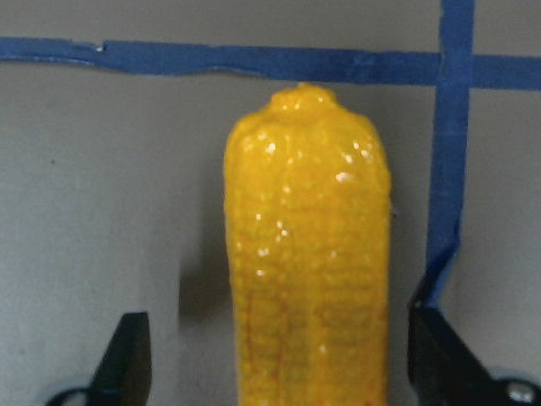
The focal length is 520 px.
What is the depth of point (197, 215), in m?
0.159
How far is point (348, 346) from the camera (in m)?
0.121
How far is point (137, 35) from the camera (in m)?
0.158
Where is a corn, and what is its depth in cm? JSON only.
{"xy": [307, 179], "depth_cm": 12.0}
